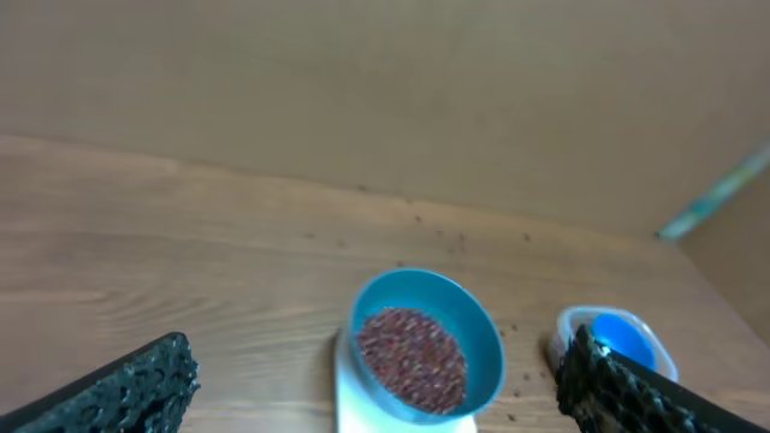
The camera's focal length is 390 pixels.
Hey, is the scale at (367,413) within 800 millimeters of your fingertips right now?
Yes.

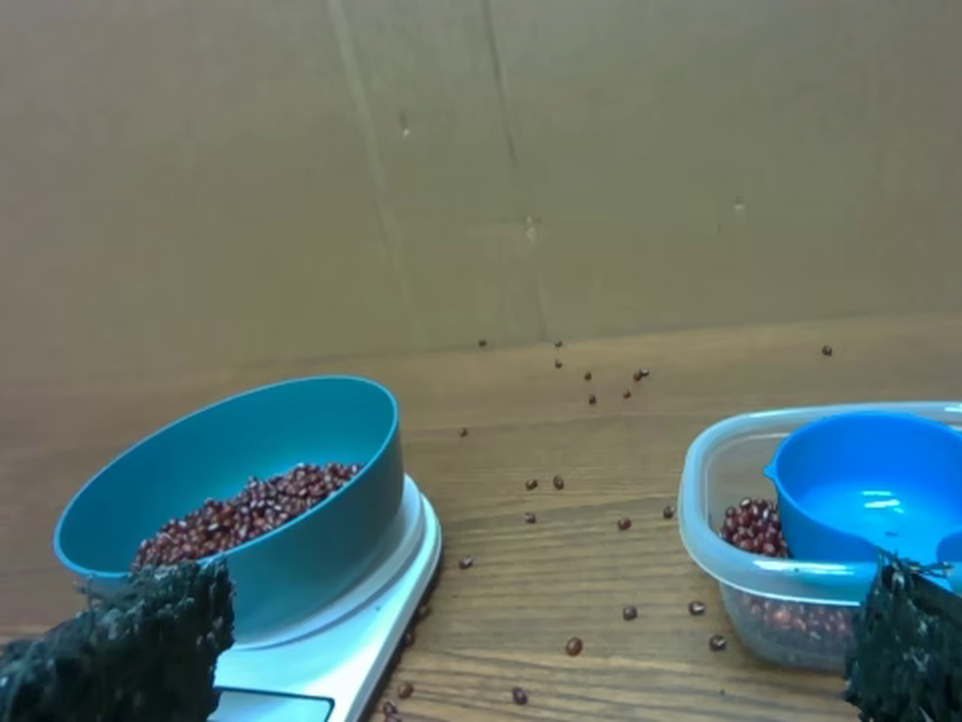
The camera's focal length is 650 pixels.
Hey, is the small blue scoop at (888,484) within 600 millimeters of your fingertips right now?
Yes.

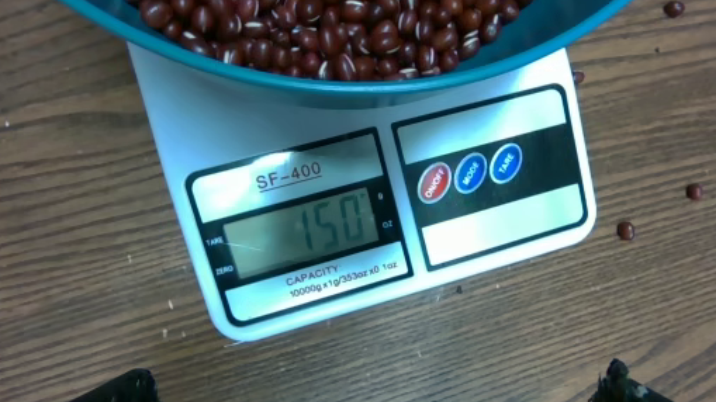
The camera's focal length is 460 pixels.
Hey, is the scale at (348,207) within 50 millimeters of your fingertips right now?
No.

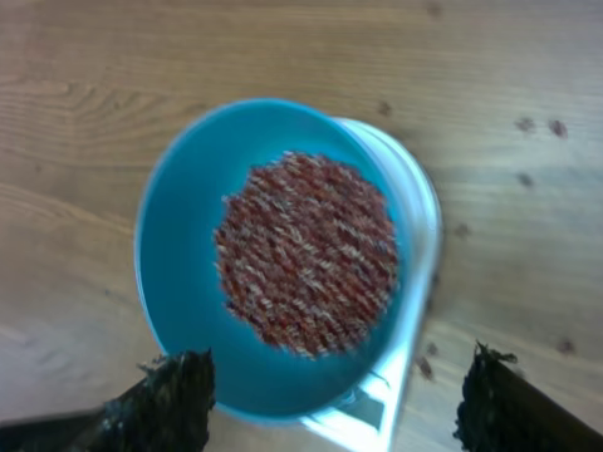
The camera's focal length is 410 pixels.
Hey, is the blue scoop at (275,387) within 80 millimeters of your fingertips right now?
No.

